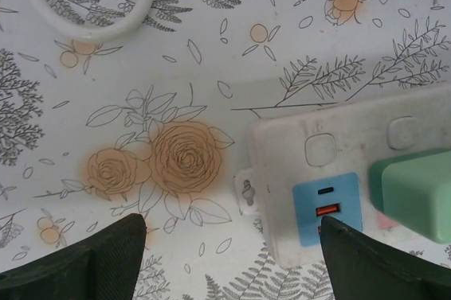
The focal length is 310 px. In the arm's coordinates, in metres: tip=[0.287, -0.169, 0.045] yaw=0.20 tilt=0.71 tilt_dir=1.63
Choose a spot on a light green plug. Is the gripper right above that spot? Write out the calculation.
Light green plug: at (434, 192)
Going straight down, the gripper lands at: (224, 203)
Error right in the image ~ 0.070 m
Error up in the image ~ 0.022 m
Image right, in the arm's axes = (cos(yaw), sin(yaw)) = (cos(0.20), sin(0.20)) = (0.980, 0.199)
Image up, in the arm's axes = (-sin(yaw), cos(yaw)) = (-0.199, 0.980)
Move = error right * image right + error up * image up = 0.070 * (0.980, 0.199) + 0.022 * (-0.199, 0.980) = (0.064, 0.035) m
Goal = tip + move = (0.287, -0.169) + (0.064, 0.035) = (0.351, -0.134) m
Length of the move = sqrt(0.064**2 + 0.035**2) = 0.073 m
Lined up (within 0.02 m)? 0.073 >= 0.02, so no
